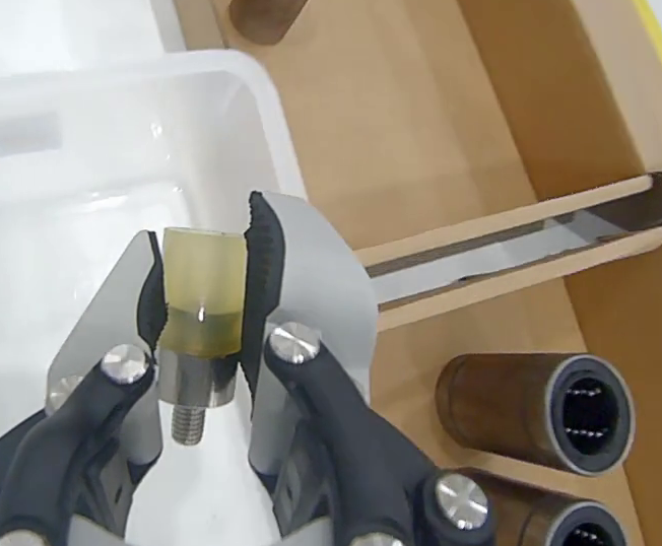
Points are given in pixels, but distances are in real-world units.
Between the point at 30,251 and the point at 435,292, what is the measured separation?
0.185m

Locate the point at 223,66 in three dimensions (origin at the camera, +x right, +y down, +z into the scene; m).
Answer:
(-0.039, -0.076, 0.169)

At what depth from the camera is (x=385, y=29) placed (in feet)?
1.038

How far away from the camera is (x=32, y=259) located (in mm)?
206

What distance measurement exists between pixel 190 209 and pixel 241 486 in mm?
138

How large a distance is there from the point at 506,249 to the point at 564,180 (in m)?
0.055

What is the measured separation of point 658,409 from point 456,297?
17.2 centimetres

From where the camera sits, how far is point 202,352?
0.113m

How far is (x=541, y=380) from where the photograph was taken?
0.762 feet

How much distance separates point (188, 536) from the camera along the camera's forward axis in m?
0.221

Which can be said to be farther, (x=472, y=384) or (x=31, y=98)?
(x=472, y=384)

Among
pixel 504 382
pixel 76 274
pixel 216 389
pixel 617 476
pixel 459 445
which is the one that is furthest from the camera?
pixel 617 476

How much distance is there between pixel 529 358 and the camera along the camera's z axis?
0.250 meters

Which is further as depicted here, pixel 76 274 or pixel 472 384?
pixel 472 384

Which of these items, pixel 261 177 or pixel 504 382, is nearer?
pixel 261 177

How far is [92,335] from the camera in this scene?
0.286 ft

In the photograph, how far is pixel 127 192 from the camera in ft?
0.752

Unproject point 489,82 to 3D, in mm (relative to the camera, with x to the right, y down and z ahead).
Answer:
(106, -128, 344)

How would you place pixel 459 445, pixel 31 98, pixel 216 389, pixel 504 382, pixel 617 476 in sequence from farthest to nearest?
pixel 617 476 → pixel 459 445 → pixel 504 382 → pixel 31 98 → pixel 216 389

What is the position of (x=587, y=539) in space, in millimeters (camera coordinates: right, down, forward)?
(109, 114, 236)

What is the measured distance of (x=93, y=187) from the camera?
0.222 meters

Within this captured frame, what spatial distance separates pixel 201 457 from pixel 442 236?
150 mm

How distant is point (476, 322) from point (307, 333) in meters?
0.234
